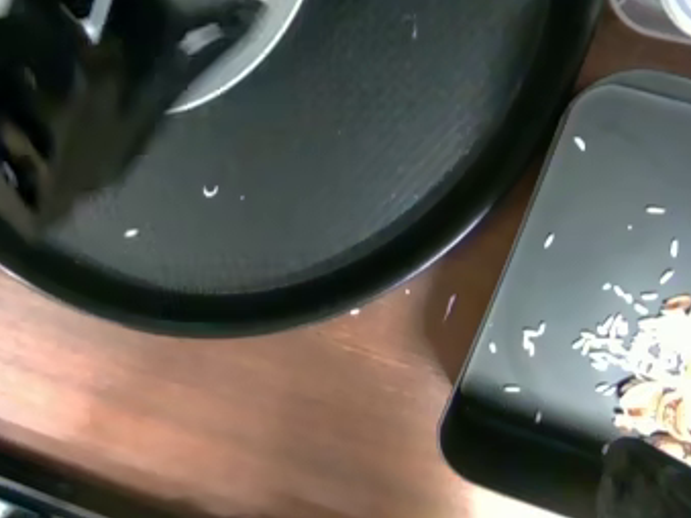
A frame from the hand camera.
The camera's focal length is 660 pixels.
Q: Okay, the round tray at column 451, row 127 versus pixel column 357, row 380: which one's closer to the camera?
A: The round tray at column 451, row 127
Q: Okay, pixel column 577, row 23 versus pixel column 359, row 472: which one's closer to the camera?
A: Pixel column 577, row 23
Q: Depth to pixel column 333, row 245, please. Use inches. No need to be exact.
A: 13 inches
